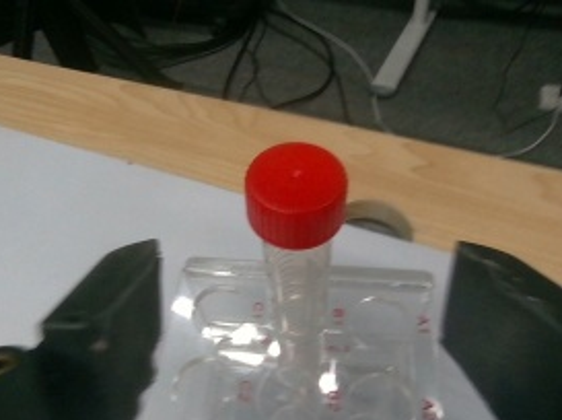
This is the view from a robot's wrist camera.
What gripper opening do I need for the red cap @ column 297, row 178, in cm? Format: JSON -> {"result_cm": 1.9}
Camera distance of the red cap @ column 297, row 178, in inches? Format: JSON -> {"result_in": 3.5}
